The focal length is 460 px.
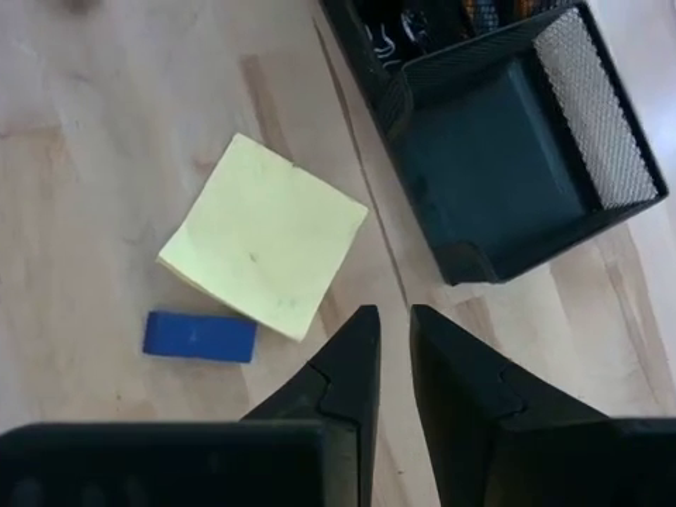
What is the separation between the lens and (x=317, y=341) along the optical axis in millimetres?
230

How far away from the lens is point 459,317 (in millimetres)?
243

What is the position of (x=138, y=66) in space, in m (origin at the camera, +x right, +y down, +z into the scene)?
(-0.096, -0.090, 0.225)

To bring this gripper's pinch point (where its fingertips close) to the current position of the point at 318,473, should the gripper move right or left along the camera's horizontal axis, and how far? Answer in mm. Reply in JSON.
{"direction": "left", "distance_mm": 17}

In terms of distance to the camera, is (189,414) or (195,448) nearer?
(195,448)

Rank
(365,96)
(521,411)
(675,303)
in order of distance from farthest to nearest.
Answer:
(675,303)
(365,96)
(521,411)

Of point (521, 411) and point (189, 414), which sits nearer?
point (521, 411)

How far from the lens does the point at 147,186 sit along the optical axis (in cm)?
22.2

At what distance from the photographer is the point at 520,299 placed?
25.0 cm

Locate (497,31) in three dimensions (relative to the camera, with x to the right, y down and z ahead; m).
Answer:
(0.072, -0.099, 0.200)

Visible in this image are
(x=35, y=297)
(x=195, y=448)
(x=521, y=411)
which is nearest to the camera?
(x=195, y=448)

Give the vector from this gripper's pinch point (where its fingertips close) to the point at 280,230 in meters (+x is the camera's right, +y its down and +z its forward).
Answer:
(-0.043, -0.029, 0.119)

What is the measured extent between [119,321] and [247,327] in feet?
0.192

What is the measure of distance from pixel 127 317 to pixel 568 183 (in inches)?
9.57

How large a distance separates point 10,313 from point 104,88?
11.2cm

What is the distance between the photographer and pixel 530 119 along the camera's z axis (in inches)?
10.04

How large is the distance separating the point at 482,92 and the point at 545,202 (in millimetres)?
71

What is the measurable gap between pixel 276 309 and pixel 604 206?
0.190m

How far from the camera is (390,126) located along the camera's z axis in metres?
0.227

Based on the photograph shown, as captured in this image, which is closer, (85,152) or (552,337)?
(85,152)

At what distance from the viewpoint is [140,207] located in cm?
22.1

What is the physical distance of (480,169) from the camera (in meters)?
0.248

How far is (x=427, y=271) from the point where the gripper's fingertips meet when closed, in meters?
0.137

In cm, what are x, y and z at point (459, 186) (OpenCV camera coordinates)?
(6.6, -3.6, 24.5)

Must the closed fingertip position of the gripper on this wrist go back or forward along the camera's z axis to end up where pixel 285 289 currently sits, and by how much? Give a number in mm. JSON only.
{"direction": "forward", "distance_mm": 116}

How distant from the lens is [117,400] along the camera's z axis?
21.4 centimetres
